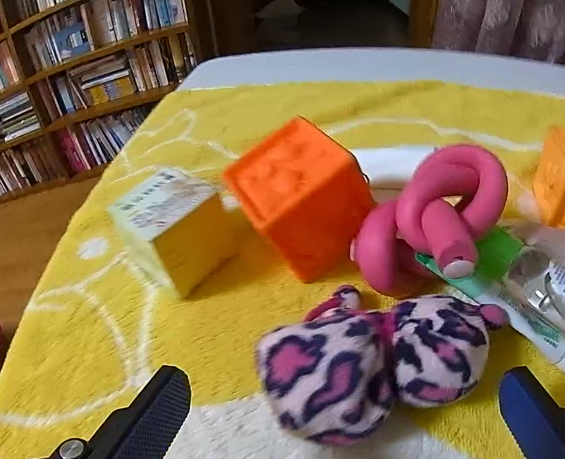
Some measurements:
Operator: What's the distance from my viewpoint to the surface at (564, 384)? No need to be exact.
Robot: Approx. 12 centimeters
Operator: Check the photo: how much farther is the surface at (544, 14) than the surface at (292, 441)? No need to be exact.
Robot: Approx. 38 centimeters
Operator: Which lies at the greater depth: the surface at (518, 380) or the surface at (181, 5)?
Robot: The surface at (181, 5)
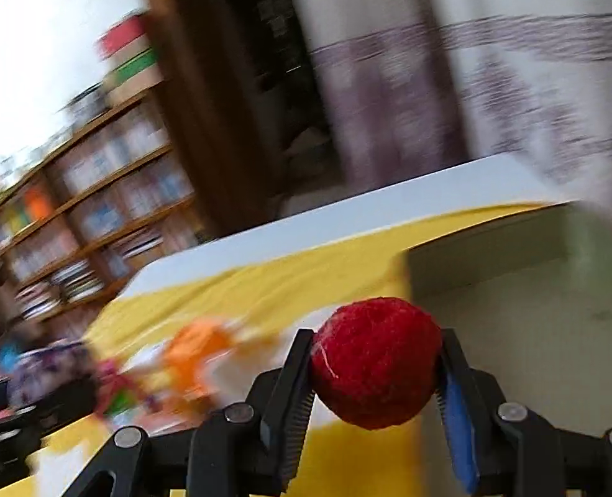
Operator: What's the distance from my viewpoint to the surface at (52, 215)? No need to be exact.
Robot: Approx. 171 centimeters
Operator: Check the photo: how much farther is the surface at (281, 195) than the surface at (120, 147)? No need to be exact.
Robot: Approx. 122 centimeters
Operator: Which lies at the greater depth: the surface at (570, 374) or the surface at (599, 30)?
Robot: The surface at (599, 30)
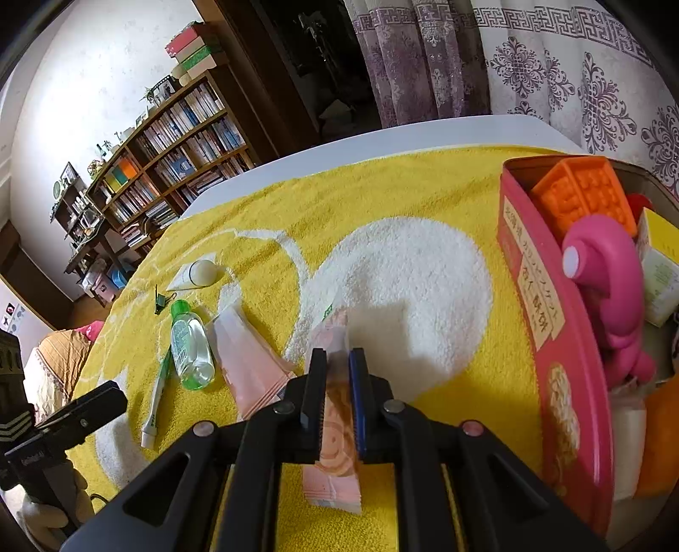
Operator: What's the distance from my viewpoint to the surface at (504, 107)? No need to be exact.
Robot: Approx. 39 centimeters
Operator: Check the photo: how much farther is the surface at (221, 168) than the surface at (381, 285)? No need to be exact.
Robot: Approx. 122 centimeters
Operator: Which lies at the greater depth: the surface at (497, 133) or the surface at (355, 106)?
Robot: The surface at (355, 106)
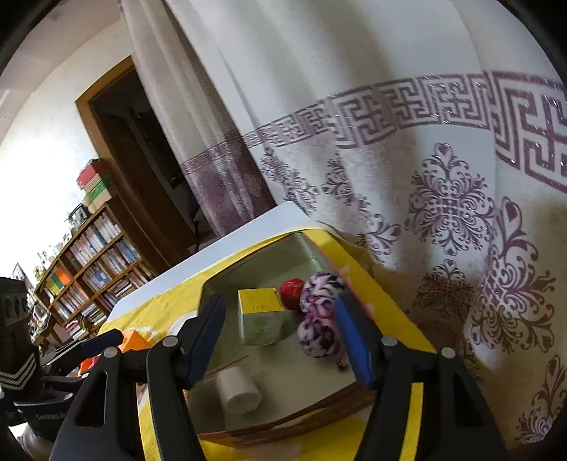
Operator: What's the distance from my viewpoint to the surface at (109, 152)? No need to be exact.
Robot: Approx. 121 centimeters
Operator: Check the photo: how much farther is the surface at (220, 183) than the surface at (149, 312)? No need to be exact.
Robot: Approx. 29 centimeters
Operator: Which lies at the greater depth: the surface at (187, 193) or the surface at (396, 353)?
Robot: The surface at (187, 193)
